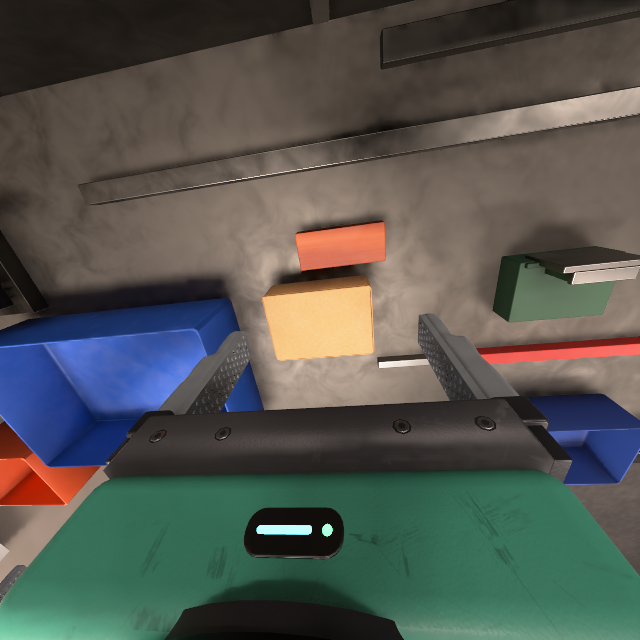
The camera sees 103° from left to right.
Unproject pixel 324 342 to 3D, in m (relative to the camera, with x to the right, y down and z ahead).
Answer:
(0.008, 0.039, 0.437)

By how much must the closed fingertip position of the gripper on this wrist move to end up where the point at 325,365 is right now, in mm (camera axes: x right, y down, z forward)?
(5, 87, 373)

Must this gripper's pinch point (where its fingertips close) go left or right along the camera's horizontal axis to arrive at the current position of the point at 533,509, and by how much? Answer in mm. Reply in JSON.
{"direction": "right", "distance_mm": 32}

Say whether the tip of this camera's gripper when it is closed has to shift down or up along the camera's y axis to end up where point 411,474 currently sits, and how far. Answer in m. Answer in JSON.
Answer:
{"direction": "down", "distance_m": 0.023}

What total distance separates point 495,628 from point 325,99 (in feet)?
1.522

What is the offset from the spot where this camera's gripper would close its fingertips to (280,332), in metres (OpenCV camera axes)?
(-0.075, 0.011, 0.270)

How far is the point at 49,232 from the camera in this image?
0.451 meters

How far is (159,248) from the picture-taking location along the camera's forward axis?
0.450m

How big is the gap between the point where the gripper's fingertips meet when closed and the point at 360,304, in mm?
247

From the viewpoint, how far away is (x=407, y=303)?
464 millimetres

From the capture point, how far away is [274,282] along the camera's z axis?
463mm

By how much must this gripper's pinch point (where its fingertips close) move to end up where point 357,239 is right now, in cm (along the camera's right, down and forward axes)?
(5.2, -13.6, 22.8)

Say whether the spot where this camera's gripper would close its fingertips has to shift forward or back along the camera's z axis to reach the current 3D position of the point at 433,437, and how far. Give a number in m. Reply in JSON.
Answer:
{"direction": "back", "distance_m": 0.102}

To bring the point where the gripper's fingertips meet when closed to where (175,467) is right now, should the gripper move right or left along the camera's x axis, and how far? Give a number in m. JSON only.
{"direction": "left", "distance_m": 0.044}

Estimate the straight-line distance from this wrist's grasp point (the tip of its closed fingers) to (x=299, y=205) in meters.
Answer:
0.312

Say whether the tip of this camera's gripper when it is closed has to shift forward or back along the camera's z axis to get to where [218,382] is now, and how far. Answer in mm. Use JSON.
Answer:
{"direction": "back", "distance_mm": 36}

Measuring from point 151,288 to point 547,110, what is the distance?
2.187ft

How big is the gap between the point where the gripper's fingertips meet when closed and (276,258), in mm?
315

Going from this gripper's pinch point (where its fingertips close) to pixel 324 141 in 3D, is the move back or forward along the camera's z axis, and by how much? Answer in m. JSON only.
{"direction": "forward", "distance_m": 0.180}

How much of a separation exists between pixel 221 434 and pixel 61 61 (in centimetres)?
51.9
